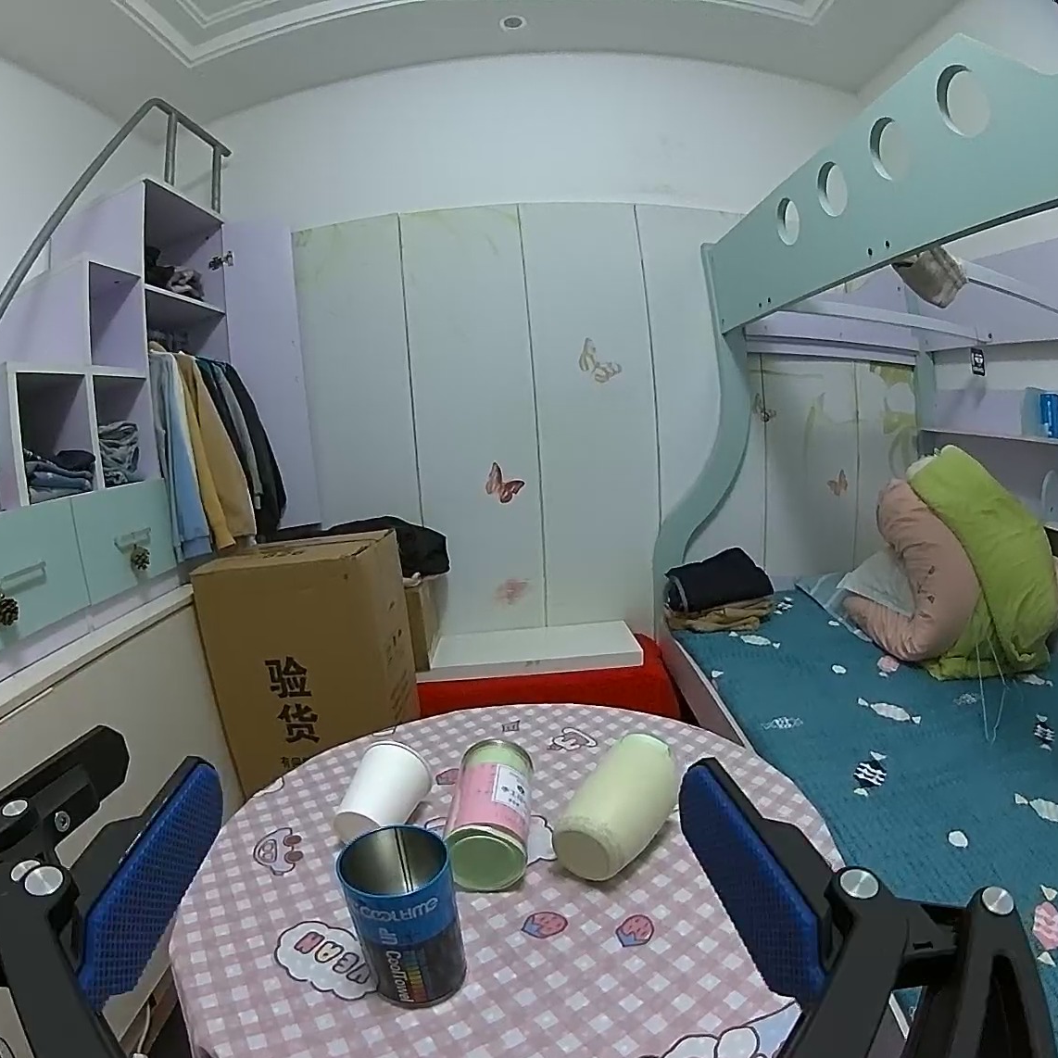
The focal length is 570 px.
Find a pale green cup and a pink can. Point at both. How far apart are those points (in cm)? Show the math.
Pale green cup: at (617, 804), depth: about 39.8 cm
Pink can: at (495, 816), depth: about 40.8 cm
Offset across the image: about 9.2 cm
Depth offset = 40.8 - 39.8 = 1.0 cm
Straight-line distance = sqrt(offset across the image^2 + depth offset^2) = sqrt(9.2^2 + 1.0^2) = 9.3 cm
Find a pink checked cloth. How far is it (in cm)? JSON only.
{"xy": [541, 1020], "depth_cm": 28.3}
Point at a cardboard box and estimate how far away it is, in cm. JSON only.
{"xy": [309, 649], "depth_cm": 127.0}
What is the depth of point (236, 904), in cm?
41.0
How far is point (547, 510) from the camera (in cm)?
185.2
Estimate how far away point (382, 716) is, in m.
1.310
